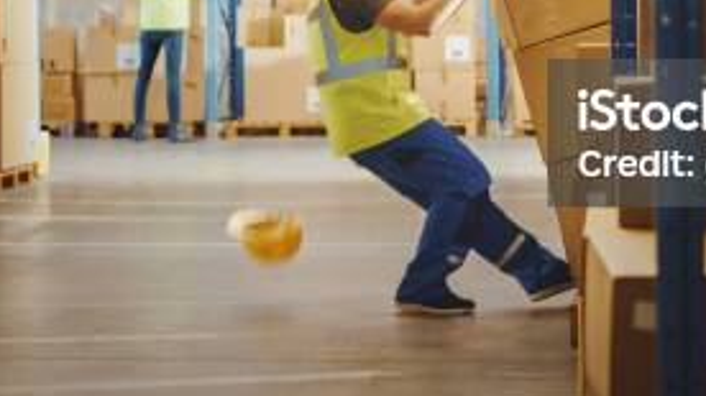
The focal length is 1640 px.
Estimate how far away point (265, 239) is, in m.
6.492
